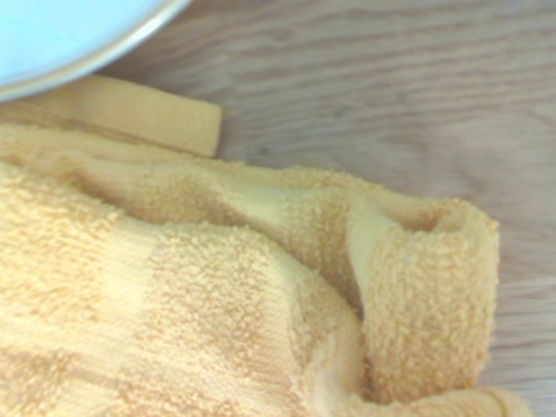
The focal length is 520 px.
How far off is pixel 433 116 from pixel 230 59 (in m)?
0.07

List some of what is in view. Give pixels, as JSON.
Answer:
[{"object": "towel", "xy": [217, 287]}]

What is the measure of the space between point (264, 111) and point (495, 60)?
0.232 ft

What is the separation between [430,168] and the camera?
15.9 cm

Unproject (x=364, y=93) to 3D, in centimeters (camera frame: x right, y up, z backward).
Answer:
(2.4, 3.7, -16.1)

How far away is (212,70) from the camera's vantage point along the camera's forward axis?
0.557ft

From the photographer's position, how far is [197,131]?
159 mm

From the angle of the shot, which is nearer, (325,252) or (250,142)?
(325,252)

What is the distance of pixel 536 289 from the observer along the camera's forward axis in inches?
6.16

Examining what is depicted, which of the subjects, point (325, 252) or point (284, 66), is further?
point (284, 66)

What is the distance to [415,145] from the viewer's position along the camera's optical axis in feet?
0.52

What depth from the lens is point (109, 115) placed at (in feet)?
0.52

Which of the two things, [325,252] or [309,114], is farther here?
[309,114]

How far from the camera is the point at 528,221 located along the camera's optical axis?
15.5 centimetres

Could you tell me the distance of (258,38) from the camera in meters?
0.17

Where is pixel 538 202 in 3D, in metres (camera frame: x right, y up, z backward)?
(0.074, 0.003, -0.154)

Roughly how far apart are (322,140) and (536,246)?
0.234 ft

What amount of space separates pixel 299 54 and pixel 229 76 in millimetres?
24
